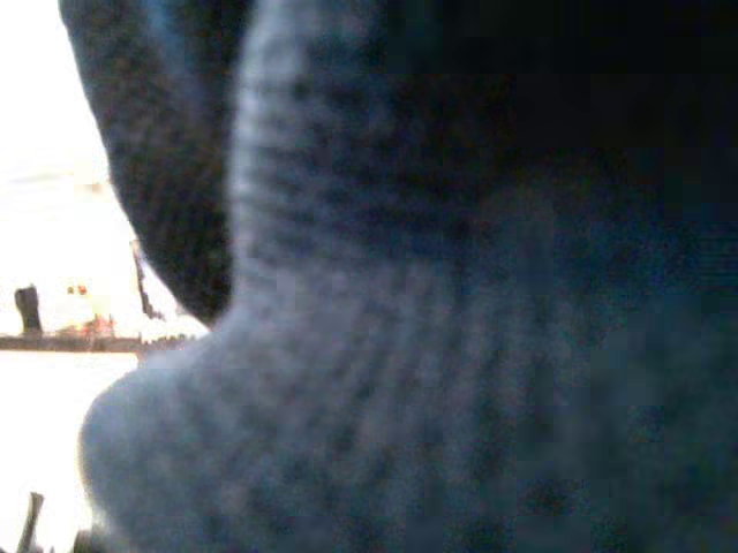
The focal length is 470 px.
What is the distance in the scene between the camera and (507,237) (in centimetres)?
7.0

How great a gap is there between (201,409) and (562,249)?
0.064 meters

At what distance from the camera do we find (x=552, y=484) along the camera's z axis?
6.8 centimetres

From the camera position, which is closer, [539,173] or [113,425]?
[539,173]

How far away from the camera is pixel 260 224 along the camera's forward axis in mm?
91

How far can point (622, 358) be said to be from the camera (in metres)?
0.077

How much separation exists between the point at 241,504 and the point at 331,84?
6.1 centimetres

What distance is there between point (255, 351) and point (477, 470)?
0.044m

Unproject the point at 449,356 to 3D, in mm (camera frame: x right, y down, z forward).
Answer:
(15, 16, 86)

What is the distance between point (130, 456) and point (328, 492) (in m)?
0.034

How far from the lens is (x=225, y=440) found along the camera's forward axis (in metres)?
0.077

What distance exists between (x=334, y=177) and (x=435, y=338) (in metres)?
0.036

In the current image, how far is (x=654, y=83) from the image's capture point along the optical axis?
0.085 metres

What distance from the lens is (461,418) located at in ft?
0.257

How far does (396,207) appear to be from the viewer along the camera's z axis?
91mm

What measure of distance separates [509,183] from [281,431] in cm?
5.4

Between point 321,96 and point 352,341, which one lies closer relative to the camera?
point 321,96

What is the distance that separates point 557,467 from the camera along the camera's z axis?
2.80 inches

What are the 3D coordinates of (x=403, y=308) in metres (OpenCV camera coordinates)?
(0.007, 0.007, 0.091)

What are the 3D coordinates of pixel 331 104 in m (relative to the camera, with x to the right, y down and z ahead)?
(-0.006, -0.024, 0.068)
